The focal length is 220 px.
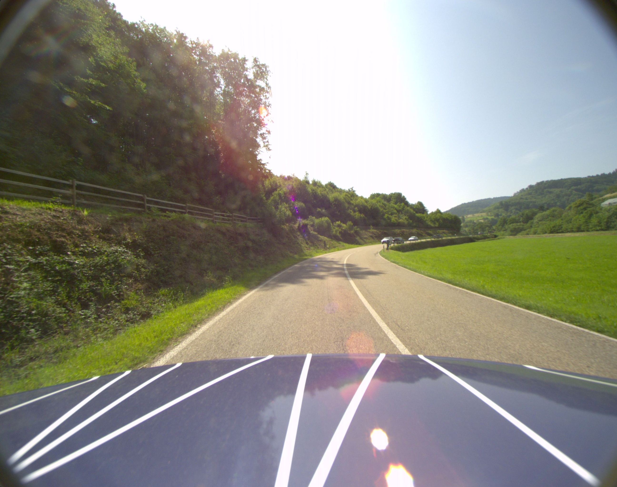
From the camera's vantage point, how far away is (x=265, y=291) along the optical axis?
774cm

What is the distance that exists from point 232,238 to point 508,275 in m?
19.3

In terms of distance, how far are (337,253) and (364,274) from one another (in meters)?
15.8

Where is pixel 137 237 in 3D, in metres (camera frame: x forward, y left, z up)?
(8.11, 6.45, 0.32)

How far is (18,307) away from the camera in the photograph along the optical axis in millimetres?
4068

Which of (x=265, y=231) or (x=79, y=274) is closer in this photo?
(x=79, y=274)

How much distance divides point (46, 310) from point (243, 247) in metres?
10.3

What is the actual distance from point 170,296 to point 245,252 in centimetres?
784

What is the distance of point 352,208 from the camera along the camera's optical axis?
239 feet

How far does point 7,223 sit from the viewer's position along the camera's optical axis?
5.33 metres

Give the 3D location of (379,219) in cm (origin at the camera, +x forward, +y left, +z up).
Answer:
(7443, -2410, 894)

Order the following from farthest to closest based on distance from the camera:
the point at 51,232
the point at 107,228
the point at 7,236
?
the point at 107,228 > the point at 51,232 > the point at 7,236

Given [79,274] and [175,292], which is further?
[175,292]

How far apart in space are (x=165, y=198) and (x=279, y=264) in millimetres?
9210

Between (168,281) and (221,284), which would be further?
(221,284)

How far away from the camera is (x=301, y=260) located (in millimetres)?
19767

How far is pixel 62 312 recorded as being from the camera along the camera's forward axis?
4.75 meters

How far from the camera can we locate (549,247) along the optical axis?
32.7m

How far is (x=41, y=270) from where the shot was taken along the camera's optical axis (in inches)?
197

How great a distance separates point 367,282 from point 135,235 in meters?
9.08

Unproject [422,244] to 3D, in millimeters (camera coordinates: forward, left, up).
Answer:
(61131, -31731, 327)

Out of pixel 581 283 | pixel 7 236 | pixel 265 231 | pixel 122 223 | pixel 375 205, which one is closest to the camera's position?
pixel 7 236

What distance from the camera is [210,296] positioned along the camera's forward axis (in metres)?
6.76
